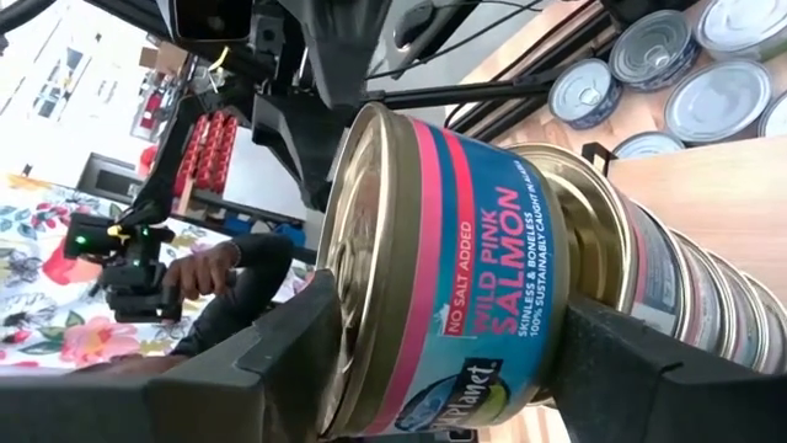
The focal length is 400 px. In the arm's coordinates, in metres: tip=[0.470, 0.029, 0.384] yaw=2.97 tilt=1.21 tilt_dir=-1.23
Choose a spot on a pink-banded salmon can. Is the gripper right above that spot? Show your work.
Pink-banded salmon can: pixel (444, 252)
Spot straight below the gripper: (436, 291)
Error right in the image ≈ 0.024 m
Error up in the image ≈ -0.006 m (measured in the arm's xy plane; from this camera angle, the point appears above the landing spot)
Image right, in the arm's axes = (cos(yaw), sin(yaw)) = (cos(2.97), sin(2.97)) = (-0.985, 0.171)
Image up, in the arm's axes = (-sin(yaw), cos(yaw)) = (-0.171, -0.985)
Move = error right × image right + error up × image up = 0.024 × (-0.985, 0.171) + (-0.006) × (-0.171, -0.985) = (-0.023, 0.010) m
New position = tip + move = (0.470, 0.029) + (-0.023, 0.010) = (0.447, 0.039) m
Distance to move = √((-0.023)² + 0.010²) = 0.025 m
Lined up (within 0.02 m)? 0.025 ≥ 0.02, so no
